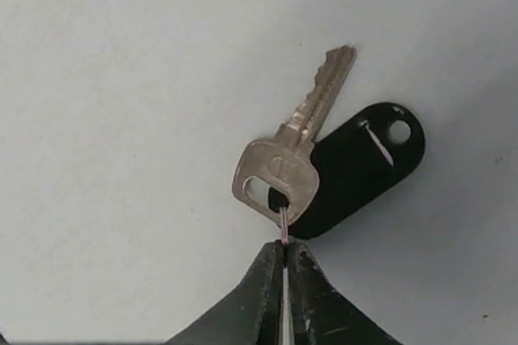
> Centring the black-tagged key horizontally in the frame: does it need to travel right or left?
left
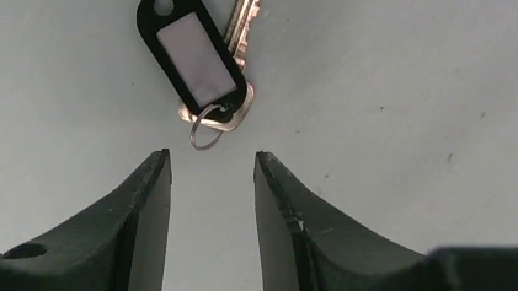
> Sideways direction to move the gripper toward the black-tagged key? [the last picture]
left
